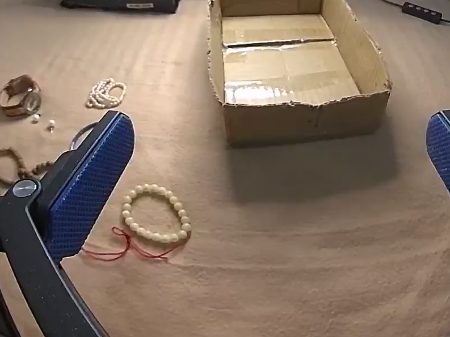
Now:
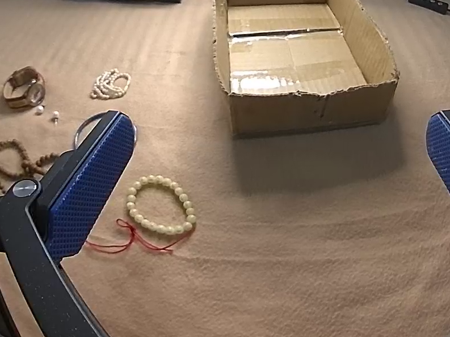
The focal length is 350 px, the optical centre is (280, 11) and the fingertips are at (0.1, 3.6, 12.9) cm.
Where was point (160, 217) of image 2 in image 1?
[156, 225]
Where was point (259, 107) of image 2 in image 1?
[253, 117]
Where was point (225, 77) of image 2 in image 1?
[219, 88]
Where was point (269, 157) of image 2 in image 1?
[264, 167]
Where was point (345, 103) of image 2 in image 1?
[338, 113]
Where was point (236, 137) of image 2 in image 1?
[231, 147]
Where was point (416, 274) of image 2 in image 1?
[410, 282]
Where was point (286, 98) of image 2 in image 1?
[279, 108]
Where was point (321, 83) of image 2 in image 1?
[315, 93]
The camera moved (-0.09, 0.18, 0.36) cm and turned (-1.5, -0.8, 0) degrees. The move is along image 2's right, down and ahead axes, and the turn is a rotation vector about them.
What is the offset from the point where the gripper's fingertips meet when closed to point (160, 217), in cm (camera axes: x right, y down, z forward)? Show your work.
In image 1: (156, 225)
Lens distortion: too large to triangulate
Estimated depth ≈ 24.6 cm
Right of the camera ≈ -10.1 cm
Down from the camera ≈ 17.4 cm
From the fingertips = (right, down, depth) - fingertips = (-10.1, 17.4, 24.6) - (0.1, 3.6, 12.9) = (-10.2, 13.8, 11.7) cm
If I closed now, would that point be between the fingertips? no
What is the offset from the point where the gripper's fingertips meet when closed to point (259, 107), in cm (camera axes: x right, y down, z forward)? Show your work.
In image 1: (253, 117)
Lens distortion: small
Corrected for the turn = (253, 117) rotated by (1.5, 0.8, 0) degrees = (258, 107)
Disparity in x = 258 - 259 = -1 px, too small to triangulate
Estimated depth ≈ 29.4 cm
Right of the camera ≈ -1.8 cm
Down from the camera ≈ 8.3 cm
From the fingertips = (right, down, depth) - fingertips = (-1.8, 8.3, 29.4) - (0.1, 3.6, 12.9) = (-1.9, 4.7, 16.5) cm
If I closed now, would that point be between the fingertips? no
